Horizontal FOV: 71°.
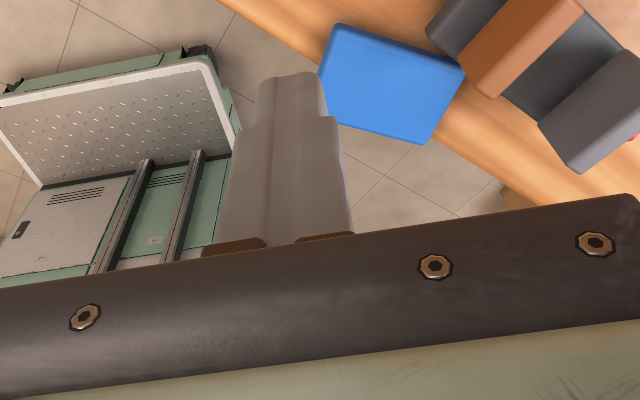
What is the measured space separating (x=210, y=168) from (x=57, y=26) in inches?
20.12

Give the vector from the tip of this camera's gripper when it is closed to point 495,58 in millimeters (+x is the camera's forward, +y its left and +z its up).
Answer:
(175, -135, 69)

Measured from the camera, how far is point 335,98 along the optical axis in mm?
421

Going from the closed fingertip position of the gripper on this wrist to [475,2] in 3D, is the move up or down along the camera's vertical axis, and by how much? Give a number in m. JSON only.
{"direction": "up", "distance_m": 0.123}

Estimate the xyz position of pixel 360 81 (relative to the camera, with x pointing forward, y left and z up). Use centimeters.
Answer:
(41.0, -3.7, 10.8)

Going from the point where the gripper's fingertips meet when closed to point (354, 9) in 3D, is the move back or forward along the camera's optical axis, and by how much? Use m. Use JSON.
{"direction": "forward", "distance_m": 0.240}

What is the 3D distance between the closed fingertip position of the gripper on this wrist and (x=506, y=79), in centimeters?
23.6

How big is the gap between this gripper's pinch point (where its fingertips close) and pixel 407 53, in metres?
0.28

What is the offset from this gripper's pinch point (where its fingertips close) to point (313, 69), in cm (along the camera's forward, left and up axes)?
(106.4, 0.9, 31.9)

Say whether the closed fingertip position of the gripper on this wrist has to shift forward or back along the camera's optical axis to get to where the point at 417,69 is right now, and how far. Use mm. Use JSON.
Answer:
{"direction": "forward", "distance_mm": 255}

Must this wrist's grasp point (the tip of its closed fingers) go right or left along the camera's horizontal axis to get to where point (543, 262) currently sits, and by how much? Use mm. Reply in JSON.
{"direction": "right", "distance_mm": 37}

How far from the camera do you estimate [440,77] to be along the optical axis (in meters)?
0.41

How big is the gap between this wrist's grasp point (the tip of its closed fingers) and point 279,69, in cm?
111.1

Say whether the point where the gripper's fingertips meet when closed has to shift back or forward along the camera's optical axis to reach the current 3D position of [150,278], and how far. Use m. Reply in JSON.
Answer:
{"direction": "back", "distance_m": 0.080}

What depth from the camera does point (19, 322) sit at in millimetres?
67

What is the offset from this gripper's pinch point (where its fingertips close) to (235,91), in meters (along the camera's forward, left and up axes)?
(1.099, 0.226, 0.268)

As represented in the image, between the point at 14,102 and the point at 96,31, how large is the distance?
259mm

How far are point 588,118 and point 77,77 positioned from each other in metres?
1.09

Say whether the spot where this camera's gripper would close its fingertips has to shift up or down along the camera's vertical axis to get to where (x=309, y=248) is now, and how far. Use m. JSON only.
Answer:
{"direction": "down", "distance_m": 0.040}

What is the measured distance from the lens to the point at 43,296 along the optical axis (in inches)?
2.76
